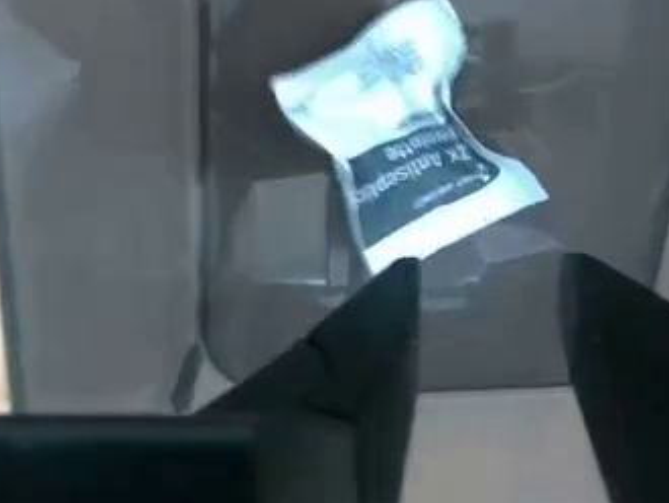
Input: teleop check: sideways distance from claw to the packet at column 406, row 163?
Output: 14 millimeters left
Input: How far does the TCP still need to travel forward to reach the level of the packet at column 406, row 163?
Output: 34 millimeters
